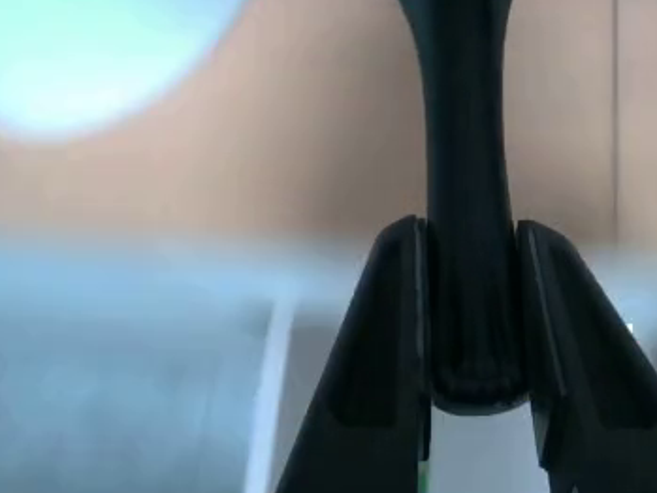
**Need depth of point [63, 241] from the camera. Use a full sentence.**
The photo places point [63, 241] at a depth of 27.6 cm.

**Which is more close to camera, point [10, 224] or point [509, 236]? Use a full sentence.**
Point [10, 224] and point [509, 236] differ in depth, and the closer of them is point [509, 236].

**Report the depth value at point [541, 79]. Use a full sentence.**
The distance from the camera to point [541, 79] is 23.6 cm.

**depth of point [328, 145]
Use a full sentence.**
In camera coordinates, point [328, 145] has a depth of 24.9 cm.

